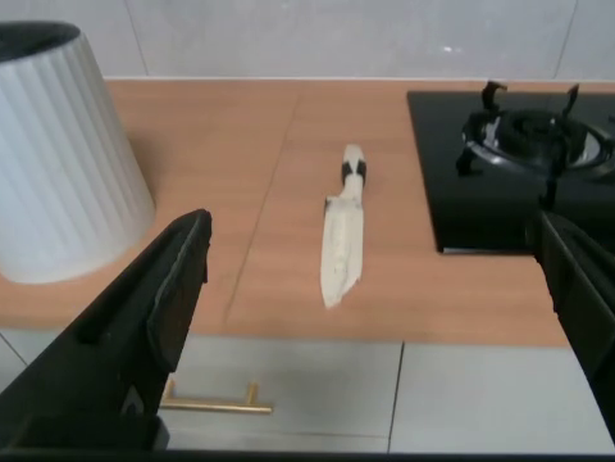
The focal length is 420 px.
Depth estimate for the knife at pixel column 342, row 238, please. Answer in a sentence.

It's 41.8 centimeters away.

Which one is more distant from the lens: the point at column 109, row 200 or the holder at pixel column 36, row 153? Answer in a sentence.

I'd go with the point at column 109, row 200.

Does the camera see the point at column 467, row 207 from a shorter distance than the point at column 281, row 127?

yep

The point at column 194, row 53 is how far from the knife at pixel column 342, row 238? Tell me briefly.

Just about 55.0 centimeters.

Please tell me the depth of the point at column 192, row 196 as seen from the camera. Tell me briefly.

Looks like 51.0 centimeters.

